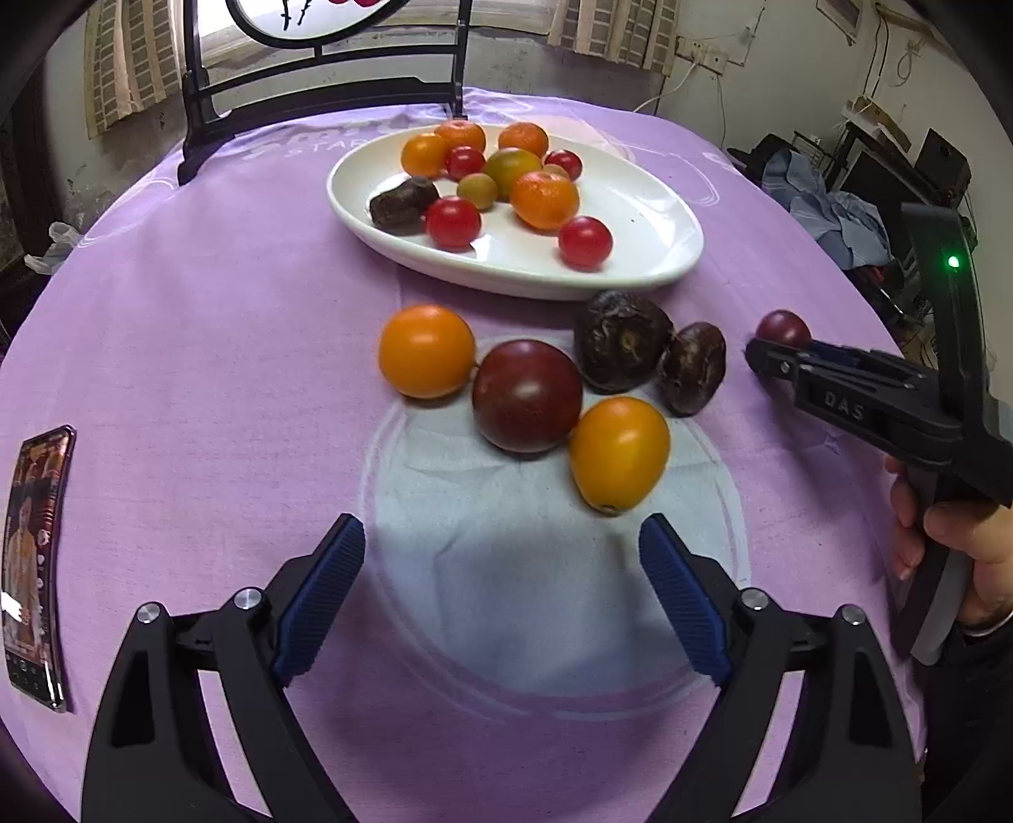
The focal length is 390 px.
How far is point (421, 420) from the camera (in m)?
0.154
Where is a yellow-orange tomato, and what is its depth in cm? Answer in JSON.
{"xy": [618, 453], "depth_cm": 12.3}
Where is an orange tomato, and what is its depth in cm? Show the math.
Pixel: (425, 350)
Edge pixels: (377, 352), (476, 352)
Size in pixels = 476 − 377 = 99 px
Actual size ≈ 3.8 cm
Depth = focal length × actual size ÷ size in pixels = 390 × 3.8 ÷ 99 = 15.0 cm
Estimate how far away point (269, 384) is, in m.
0.153
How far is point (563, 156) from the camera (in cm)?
26.3
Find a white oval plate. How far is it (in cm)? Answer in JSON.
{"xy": [632, 254], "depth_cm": 23.4}
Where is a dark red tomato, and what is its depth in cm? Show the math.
Pixel: (527, 394)
Edge pixels: (511, 452), (543, 342)
Size in pixels = √((543 − 511)² + (452 − 342)²) = 115 px
Actual size ≈ 4.1 cm
Depth = focal length × actual size ÷ size in pixels = 390 × 4.1 ÷ 115 = 13.9 cm
